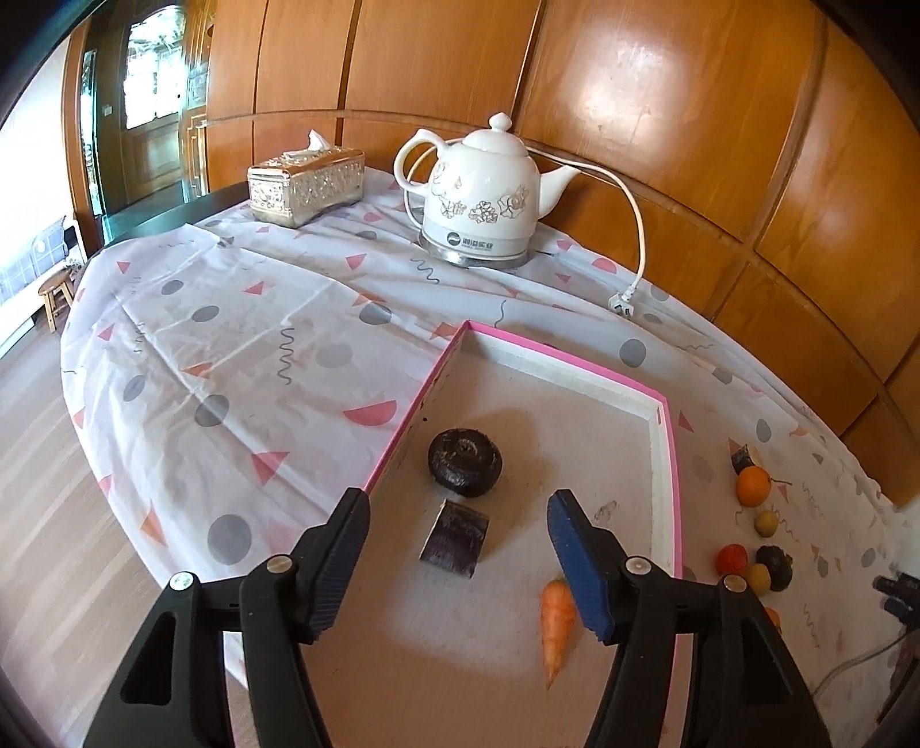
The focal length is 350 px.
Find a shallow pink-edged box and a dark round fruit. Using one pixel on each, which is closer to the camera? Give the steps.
Shallow pink-edged box: pixel (429, 655), depth ≈ 14.6 cm
Dark round fruit: pixel (464, 461), depth ≈ 20.4 cm
Compare the depths: 14.6 < 20.4
Answer: shallow pink-edged box
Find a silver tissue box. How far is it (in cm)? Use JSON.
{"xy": [298, 185], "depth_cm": 40.7}
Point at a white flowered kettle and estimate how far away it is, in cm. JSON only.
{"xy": [487, 193], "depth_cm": 35.7}
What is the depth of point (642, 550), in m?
0.204
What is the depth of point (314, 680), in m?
0.124
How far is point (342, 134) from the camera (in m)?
0.566
